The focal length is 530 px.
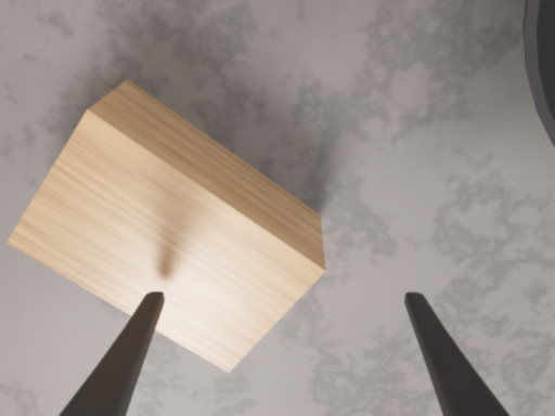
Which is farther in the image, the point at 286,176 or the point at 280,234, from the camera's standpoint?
the point at 286,176

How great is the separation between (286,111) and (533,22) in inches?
3.03

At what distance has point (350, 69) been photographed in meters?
0.171

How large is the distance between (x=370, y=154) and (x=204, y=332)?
82 millimetres

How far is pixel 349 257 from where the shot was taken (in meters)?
0.202

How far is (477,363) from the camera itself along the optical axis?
8.74 inches

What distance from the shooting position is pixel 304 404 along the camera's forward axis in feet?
0.772

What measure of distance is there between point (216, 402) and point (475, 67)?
6.82 inches

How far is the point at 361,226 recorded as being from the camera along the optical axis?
196 mm

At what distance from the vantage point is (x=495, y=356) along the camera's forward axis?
0.723 feet

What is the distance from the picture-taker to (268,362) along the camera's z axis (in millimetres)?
225

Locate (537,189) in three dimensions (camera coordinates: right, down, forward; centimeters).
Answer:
(9.2, -0.7, 18.7)

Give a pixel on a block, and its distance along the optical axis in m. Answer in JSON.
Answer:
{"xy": [172, 226], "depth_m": 0.156}

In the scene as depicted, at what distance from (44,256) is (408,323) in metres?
0.138

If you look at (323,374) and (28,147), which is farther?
(323,374)

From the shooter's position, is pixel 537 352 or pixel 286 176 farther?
pixel 537 352

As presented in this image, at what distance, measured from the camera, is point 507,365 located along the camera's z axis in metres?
0.222

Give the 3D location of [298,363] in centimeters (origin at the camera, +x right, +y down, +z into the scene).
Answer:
(0.9, 6.6, 22.5)
